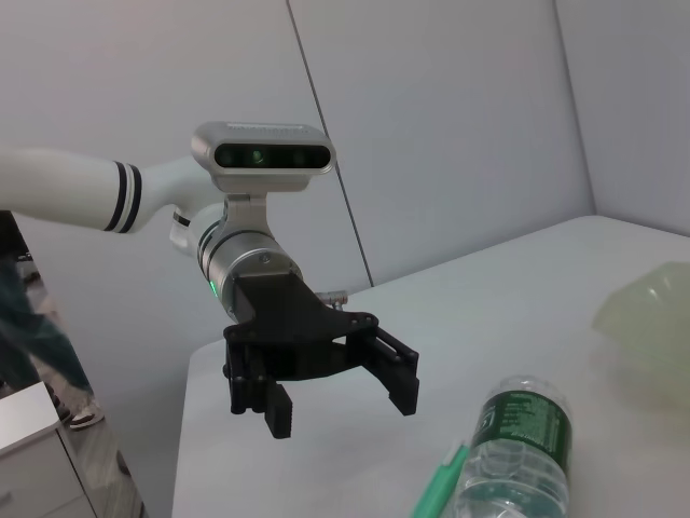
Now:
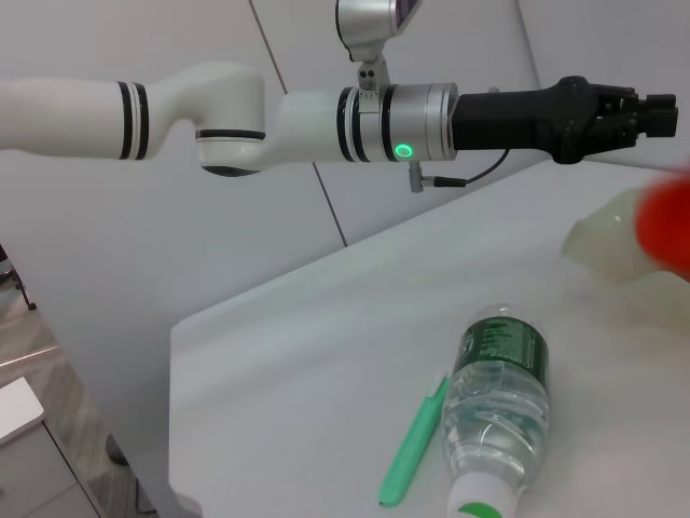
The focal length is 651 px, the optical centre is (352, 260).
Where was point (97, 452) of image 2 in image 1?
[108, 459]
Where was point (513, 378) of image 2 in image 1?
[533, 462]
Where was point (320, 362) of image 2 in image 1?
[335, 409]
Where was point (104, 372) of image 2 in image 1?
[120, 392]
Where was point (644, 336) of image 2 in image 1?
[674, 423]
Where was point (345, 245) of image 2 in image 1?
[371, 285]
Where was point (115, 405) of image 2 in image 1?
[128, 425]
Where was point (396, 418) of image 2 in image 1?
[407, 482]
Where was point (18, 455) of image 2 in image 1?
[29, 461]
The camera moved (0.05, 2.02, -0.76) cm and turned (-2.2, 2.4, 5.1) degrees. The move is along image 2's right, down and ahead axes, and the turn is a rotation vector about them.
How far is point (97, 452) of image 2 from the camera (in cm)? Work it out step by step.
In image 1: (108, 459)
Lens distortion: small
With the camera's turn undone = (108, 459) rotated by (2.2, -2.4, -5.1) degrees = (97, 457)
Shift in y = 457 − 452 = 5 px, too small to triangulate
Estimated depth ≈ 227.6 cm
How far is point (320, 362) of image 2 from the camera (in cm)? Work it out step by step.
In image 1: (335, 409)
Lens distortion: small
With the camera's turn undone = (335, 409) rotated by (2.2, -2.4, -5.1) degrees = (320, 385)
Shift in y = 385 − 362 = 23 px
Pixels from centre = 385 − 260 = 125 px
Depth = (focal length × move down − pixels from centre × move ahead) / shift = (651 × 2.02 − 125 × (-0.76)) / 23 = (1315.02 − (-95)) / 23 = 1410.02 / 23 = 61.3 cm
